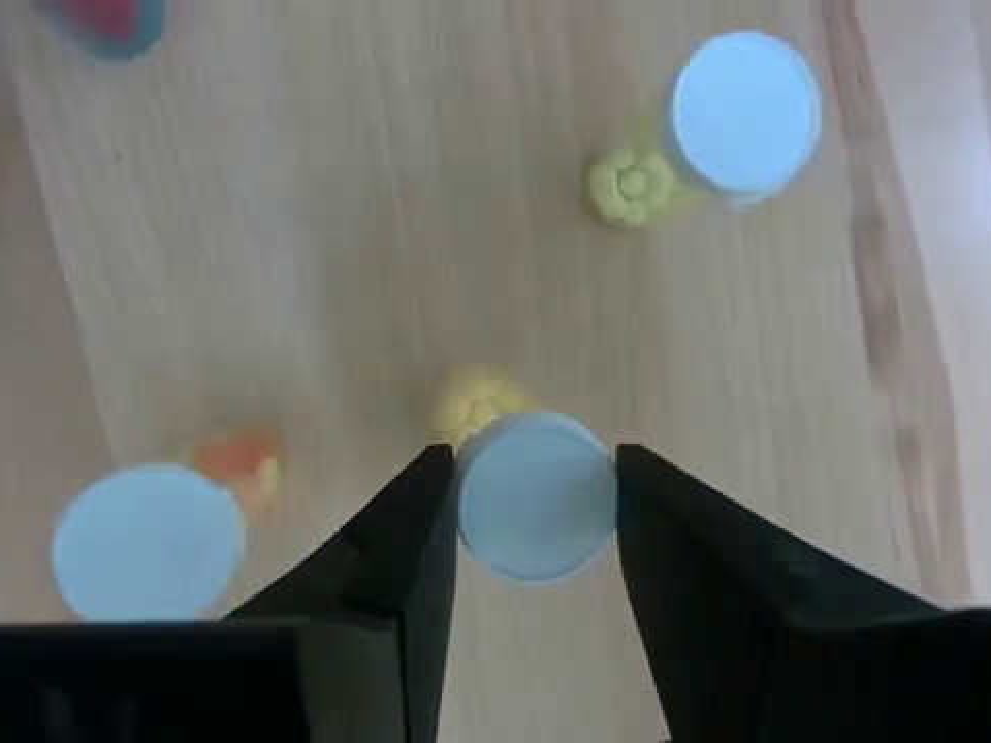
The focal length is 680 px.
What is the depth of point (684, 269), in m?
0.17
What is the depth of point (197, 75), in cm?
15.5
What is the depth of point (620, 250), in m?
0.17
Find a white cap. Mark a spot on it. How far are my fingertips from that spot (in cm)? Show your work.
Where the fingertips would meet: pixel (552, 481), depth ≈ 10.9 cm
White cap: pixel (149, 533), depth ≈ 10.2 cm
Ahead = object depth - fingertip depth = 10.2 - 10.9 = -0.7 cm
Right of the fingertips ≈ -6.2 cm
Down from the fingertips ≈ 0.7 cm
Straight-line distance = √(ahead² + right² + down²) = √((-0.7)² + (-6.2)² + 0.7²) = 6.3 cm
